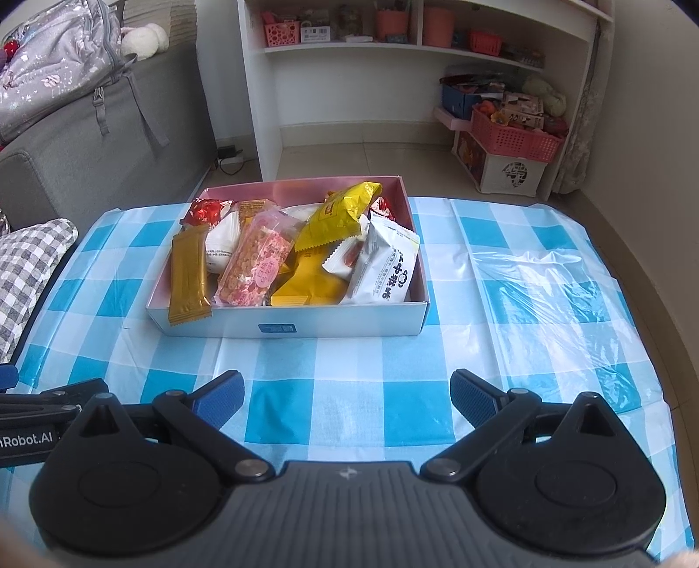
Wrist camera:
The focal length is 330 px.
Operator: How far do you reckon the pink basket at (x=503, y=140) is from the gold wrapper at (x=190, y=304)? Round it. Say it as you would aloud.
Robot: ninety-seven centimetres
Operator: Which one is more distant from the lens: the gold wrapper at (x=190, y=304) or the pink basket at (x=503, y=140)?
Robot: the pink basket
Operator: depth from camera for the white snack packet at (x=382, y=275)
Round it. Say it as you would aloud.
Robot: twenty-six centimetres
Operator: Give me the depth of the pink box. Round it. Say it as you would aloud.
Robot: twenty-seven centimetres
